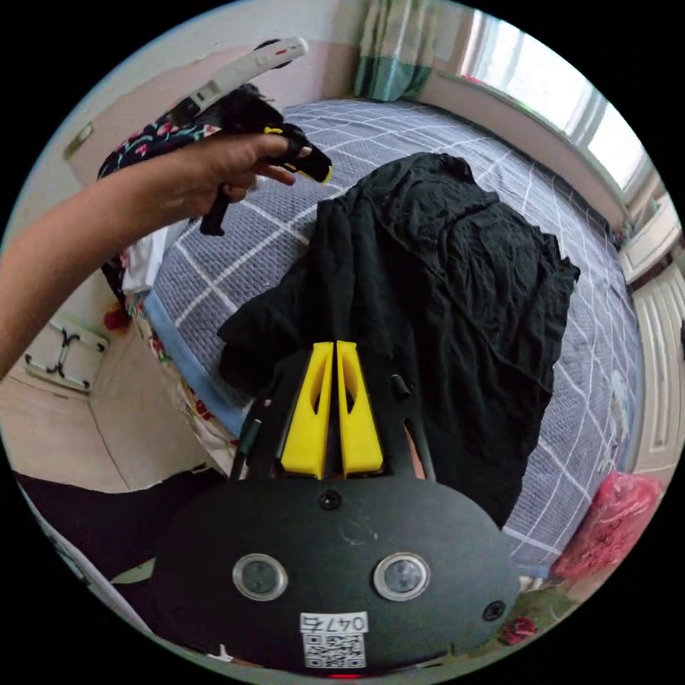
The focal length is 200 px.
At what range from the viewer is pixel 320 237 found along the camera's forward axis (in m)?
0.249

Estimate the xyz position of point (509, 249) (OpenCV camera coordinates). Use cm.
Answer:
(31.4, -18.7, 27.8)

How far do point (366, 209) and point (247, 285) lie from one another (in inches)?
8.25

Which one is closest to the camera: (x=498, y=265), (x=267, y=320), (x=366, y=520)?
(x=366, y=520)

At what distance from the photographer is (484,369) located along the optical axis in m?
0.223

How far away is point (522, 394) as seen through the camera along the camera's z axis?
199mm

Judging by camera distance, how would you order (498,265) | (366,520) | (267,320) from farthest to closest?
(498,265) → (267,320) → (366,520)

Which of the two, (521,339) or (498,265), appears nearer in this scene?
(521,339)

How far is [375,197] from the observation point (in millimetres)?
276

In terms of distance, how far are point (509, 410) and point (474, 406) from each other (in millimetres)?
57

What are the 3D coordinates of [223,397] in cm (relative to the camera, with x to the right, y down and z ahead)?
(-14.6, 5.9, 21.0)

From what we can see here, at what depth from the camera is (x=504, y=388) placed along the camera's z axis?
0.696 feet

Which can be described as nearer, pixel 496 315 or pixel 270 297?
pixel 270 297

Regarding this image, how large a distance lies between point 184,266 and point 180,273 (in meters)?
0.014

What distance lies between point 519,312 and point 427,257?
0.587 feet

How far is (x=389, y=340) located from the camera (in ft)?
0.751

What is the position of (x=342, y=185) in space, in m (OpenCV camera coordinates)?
(-0.007, -0.316, 0.319)

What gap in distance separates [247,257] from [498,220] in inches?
19.54

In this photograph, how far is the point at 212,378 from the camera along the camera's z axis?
214 millimetres

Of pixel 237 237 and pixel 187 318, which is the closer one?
pixel 187 318

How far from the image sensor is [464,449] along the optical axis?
194mm

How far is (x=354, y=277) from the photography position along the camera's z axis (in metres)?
0.241

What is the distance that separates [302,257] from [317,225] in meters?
0.056
